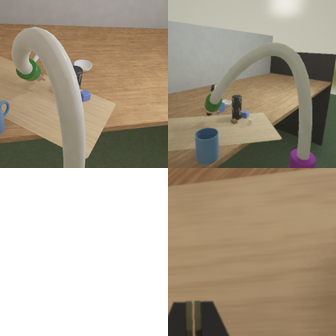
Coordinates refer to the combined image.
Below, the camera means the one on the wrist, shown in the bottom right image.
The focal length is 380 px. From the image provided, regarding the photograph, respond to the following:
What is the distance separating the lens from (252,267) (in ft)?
0.590

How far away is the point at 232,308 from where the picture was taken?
0.576 ft

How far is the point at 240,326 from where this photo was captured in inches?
6.82

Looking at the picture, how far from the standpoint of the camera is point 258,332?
0.172 m

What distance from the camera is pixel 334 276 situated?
0.574 ft
